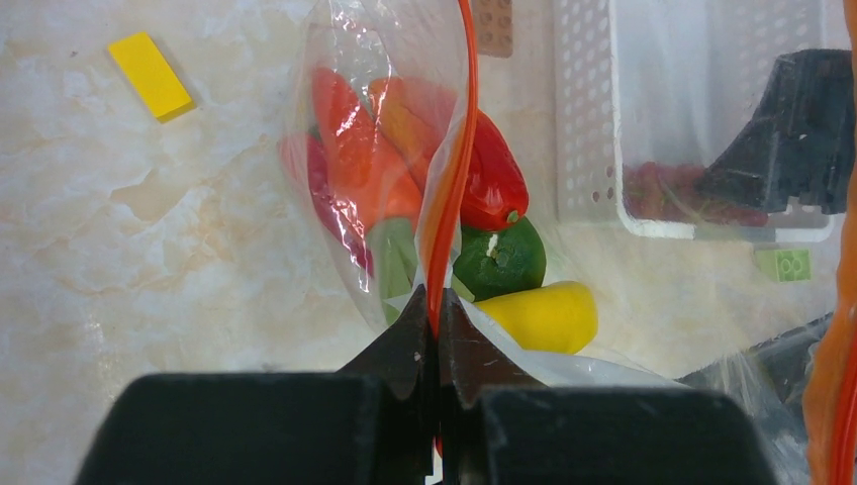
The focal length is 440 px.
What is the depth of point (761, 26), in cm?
40.3
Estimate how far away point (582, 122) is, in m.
0.33
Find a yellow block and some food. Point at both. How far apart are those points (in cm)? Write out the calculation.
Yellow block: at (134, 53), depth ≈ 26.6 cm
Food: at (546, 315), depth ≈ 24.7 cm
Difference across the image ≈ 29.4 cm
Depth difference = 26.6 − 24.7 = 1.9 cm
Total distance = √(difference across the image² + depth difference²) = √(29.4² + 1.9²) = 29.5 cm
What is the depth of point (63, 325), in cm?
25.6
